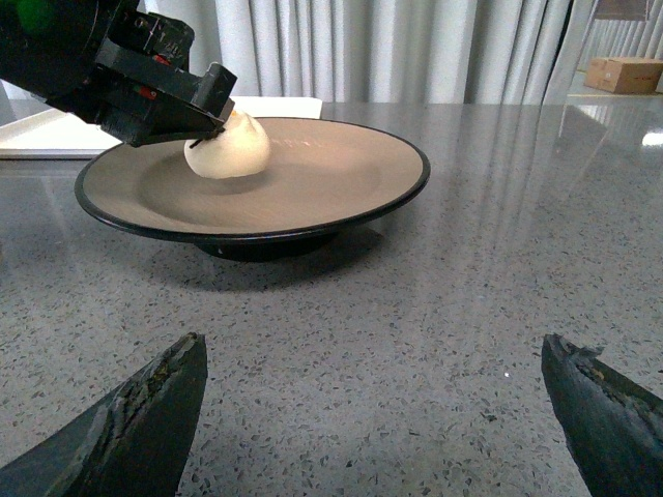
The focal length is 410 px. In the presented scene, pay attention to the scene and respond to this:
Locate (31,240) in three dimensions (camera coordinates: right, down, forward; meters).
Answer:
(-0.206, -0.009, 0.280)

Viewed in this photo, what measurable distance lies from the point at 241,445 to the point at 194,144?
202 mm

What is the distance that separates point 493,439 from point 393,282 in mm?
105

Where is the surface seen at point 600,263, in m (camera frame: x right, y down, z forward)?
(0.167, 0.006, 0.255)

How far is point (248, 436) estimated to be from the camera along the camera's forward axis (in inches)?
5.94

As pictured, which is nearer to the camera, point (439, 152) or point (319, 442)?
point (319, 442)

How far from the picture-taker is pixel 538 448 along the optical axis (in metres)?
0.15

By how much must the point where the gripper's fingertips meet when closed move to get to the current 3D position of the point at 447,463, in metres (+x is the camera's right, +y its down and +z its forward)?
(0.032, 0.050, 0.041)

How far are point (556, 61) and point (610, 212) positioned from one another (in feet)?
1.49

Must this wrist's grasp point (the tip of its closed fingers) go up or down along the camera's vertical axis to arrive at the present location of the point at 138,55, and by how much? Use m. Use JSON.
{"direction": "up", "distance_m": 0.123}

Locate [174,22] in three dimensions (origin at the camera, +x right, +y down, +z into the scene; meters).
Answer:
(-0.084, -0.124, 0.218)

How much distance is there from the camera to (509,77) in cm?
66.7

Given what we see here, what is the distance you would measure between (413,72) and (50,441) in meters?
0.72

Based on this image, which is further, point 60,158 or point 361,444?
point 60,158

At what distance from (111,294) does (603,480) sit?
23.0cm

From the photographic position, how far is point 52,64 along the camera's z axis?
18.8 centimetres

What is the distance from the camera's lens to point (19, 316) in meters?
0.21

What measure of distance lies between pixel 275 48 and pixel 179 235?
554 millimetres

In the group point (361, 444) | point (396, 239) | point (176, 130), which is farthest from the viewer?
point (396, 239)

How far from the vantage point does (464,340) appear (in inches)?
7.69

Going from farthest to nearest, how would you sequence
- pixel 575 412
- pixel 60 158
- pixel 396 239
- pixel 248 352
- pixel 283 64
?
pixel 283 64, pixel 60 158, pixel 396 239, pixel 248 352, pixel 575 412

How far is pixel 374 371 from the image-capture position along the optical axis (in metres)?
0.18

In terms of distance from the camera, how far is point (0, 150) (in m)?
0.42

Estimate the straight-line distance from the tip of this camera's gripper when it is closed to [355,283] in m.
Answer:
0.14

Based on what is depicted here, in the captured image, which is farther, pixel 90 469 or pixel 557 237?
pixel 557 237

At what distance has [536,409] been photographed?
0.16 m

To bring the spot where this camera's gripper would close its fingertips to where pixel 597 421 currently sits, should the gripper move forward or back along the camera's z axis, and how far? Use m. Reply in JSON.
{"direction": "back", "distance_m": 0.019}
